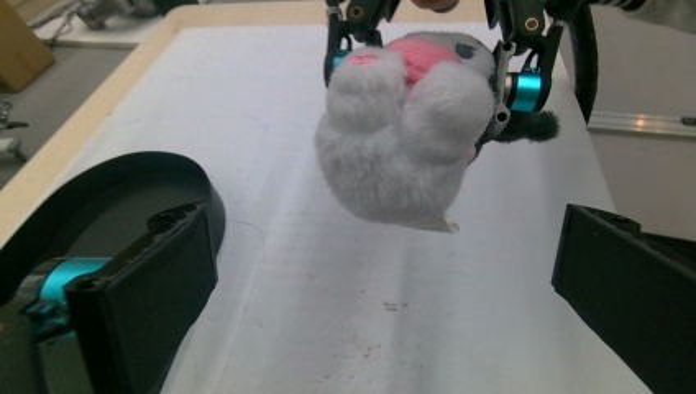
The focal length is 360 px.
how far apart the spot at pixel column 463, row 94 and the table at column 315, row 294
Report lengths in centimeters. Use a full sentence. A straight line from the spot at pixel column 463, row 94 to the table at column 315, row 294 would be 20 cm long.
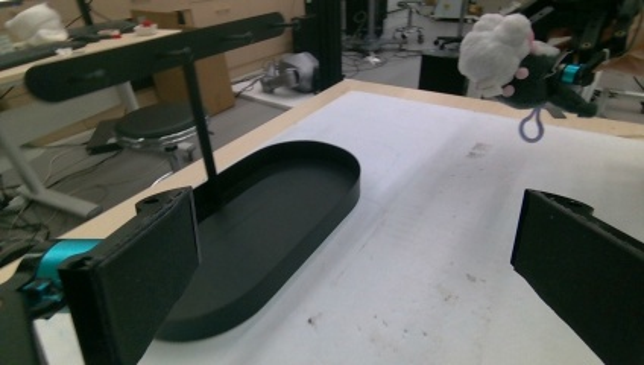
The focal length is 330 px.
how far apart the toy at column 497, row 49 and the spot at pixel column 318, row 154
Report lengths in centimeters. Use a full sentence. A straight line from the toy at column 497, row 49 to the spot at pixel column 318, row 154 would be 26 cm long.
